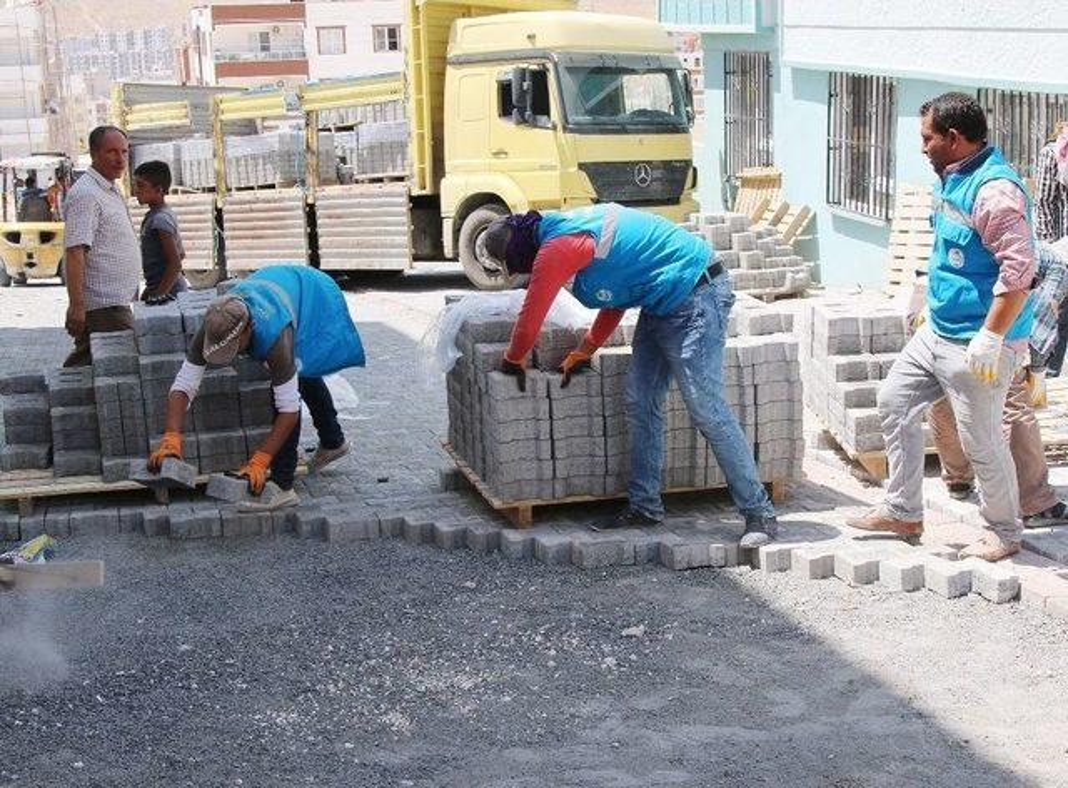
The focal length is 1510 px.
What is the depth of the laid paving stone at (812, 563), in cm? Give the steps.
Endpoints: (790, 563), (833, 563)
Physical size ≈ 19.1 cm
Size in the image = 833 − 790 = 43 px
Distance = focal length × physical size ÷ size in the image = 1510 × 19.1 ÷ 43 = 670.7 cm
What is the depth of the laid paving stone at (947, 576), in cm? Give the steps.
Endpoints: (924, 579), (971, 579)
Physical size ≈ 20.1 cm
Size in the image = 971 − 924 = 47 px
Distance = focal length × physical size ÷ size in the image = 1510 × 20.1 ÷ 47 = 645.8 cm
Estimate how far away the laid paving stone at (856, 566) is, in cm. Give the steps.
Endpoints: (833, 568), (879, 568)
Physical size ≈ 19.8 cm
Size in the image = 879 − 833 = 46 px
Distance = focal length × physical size ÷ size in the image = 1510 × 19.8 ÷ 46 = 650.0 cm
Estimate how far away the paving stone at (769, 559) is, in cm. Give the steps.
Endpoints: (752, 558), (792, 558)
Physical size ≈ 18.0 cm
Size in the image = 792 − 752 = 40 px
Distance = focal length × physical size ÷ size in the image = 1510 × 18.0 ÷ 40 = 679.5 cm
